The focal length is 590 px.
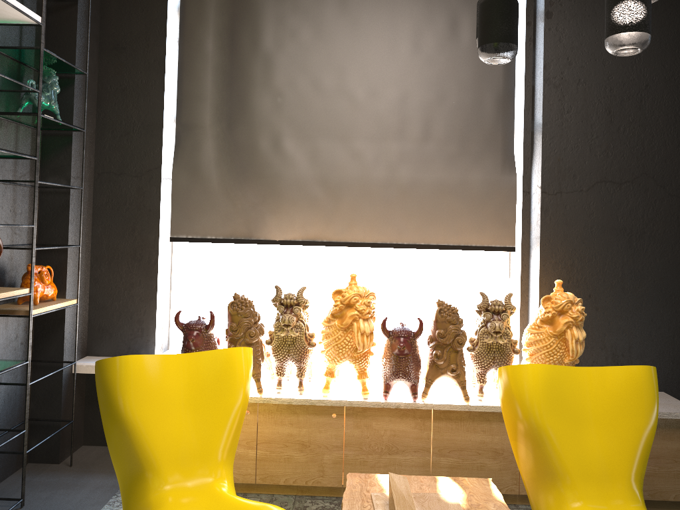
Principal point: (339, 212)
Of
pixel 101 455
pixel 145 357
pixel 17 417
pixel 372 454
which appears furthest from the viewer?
pixel 101 455

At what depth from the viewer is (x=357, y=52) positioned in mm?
3734

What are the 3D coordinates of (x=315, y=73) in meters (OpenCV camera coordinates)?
(-0.16, -0.88, 3.73)

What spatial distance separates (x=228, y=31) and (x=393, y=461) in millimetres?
2740

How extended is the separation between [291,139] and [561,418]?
2227mm

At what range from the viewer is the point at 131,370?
2.30 m

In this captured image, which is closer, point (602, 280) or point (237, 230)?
point (602, 280)

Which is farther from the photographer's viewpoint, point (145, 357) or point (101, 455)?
point (101, 455)

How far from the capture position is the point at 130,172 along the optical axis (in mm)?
3748

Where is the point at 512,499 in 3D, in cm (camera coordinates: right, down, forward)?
(90, 149, 306)

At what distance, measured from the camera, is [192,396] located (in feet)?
7.98

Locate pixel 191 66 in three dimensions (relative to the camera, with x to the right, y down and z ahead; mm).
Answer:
(-951, -933, 3763)

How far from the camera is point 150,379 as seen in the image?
2345mm

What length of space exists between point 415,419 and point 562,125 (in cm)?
188

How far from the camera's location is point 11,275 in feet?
10.5

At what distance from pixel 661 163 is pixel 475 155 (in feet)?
3.50

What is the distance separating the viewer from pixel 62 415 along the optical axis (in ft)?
11.3

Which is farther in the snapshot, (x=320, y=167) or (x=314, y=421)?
(x=320, y=167)

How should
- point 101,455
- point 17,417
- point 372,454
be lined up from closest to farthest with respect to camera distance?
point 372,454
point 17,417
point 101,455

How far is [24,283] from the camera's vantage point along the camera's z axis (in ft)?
10.1

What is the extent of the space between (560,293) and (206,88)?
2434mm

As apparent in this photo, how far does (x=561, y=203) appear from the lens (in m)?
3.45

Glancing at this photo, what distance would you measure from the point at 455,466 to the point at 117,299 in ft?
7.40
